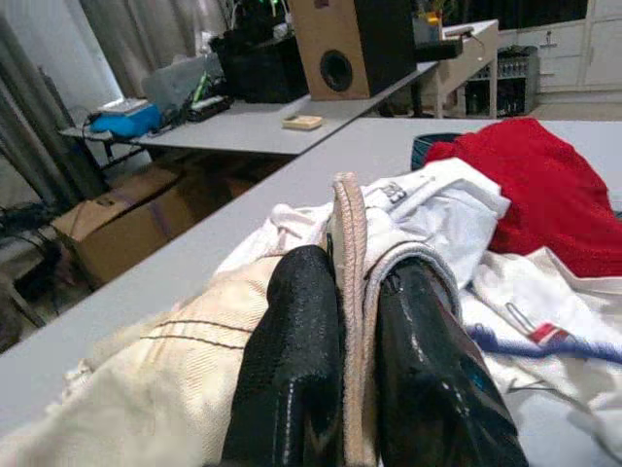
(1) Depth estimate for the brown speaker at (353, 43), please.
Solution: 1013 millimeters, roughly.
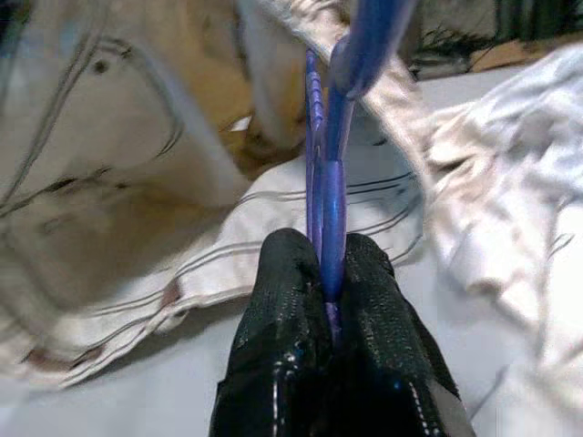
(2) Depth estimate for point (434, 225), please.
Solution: 287 millimeters, roughly.
